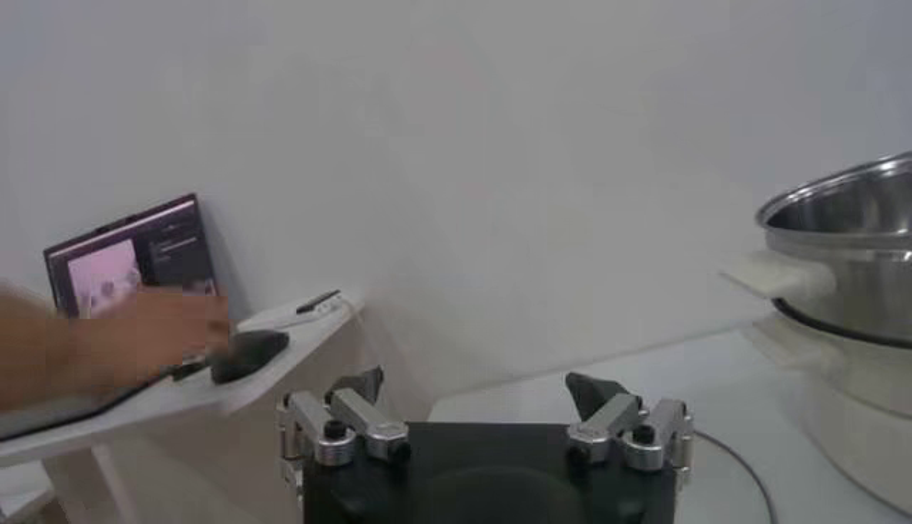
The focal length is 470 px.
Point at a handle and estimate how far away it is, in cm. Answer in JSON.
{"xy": [774, 275], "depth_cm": 33.1}
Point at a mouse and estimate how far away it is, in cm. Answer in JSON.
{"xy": [261, 345], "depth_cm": 51.1}
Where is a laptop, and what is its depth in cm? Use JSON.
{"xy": [147, 249], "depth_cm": 82.2}
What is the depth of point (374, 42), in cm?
68.7
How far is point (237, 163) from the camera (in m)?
0.772
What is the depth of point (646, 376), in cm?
63.1
